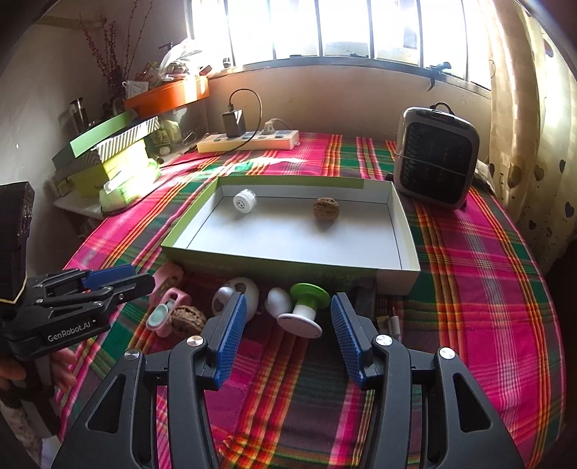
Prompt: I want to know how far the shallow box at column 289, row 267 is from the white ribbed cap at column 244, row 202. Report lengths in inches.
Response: Approximately 5.0 inches

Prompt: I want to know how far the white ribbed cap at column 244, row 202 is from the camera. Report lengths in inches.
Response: Approximately 10.6 inches

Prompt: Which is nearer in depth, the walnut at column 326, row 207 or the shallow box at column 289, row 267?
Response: The shallow box

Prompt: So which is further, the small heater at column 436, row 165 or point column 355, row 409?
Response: The small heater at column 436, row 165

